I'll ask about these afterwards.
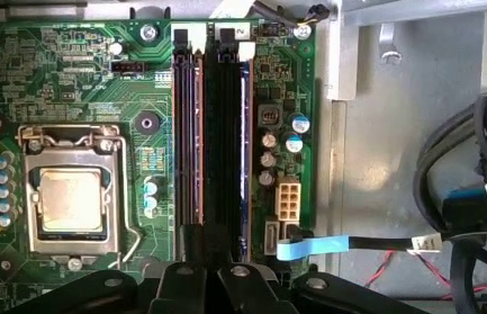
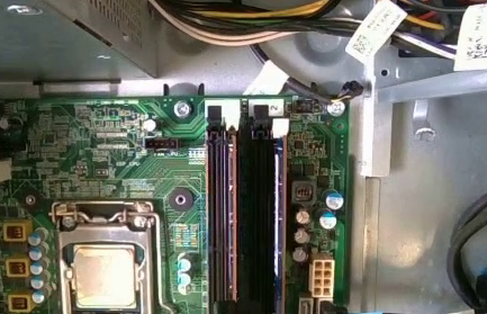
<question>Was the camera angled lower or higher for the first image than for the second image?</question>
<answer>lower</answer>
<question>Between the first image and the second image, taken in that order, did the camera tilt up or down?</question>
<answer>up</answer>
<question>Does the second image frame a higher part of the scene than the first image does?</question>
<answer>yes</answer>
